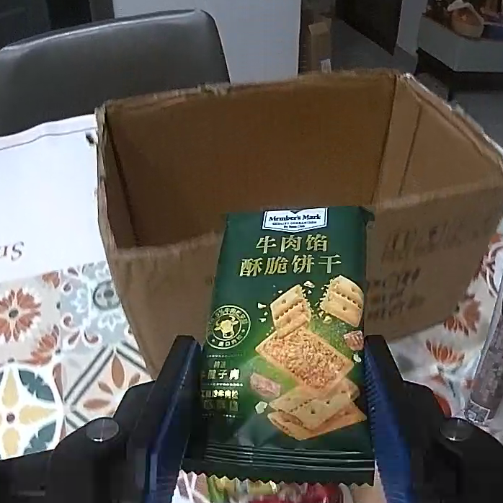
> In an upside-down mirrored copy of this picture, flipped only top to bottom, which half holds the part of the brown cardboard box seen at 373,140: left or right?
Right
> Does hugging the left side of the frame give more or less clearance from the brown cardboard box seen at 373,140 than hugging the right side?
More
